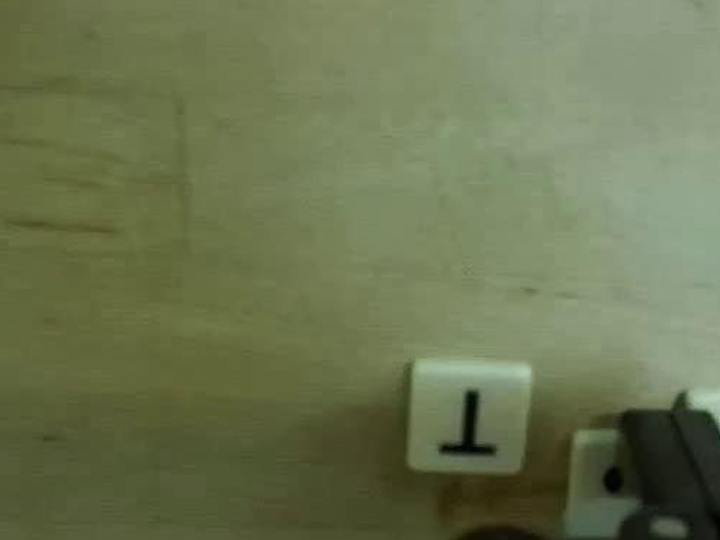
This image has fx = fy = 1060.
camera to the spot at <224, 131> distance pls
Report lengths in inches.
around 6.2 in
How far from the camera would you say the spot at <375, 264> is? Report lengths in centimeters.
around 16.2 cm
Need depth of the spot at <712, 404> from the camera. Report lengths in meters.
around 0.166 m
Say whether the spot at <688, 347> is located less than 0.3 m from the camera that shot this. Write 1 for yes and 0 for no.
1
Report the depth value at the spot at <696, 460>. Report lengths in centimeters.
around 14.2 cm
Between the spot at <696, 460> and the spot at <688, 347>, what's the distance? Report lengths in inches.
around 1.1 in
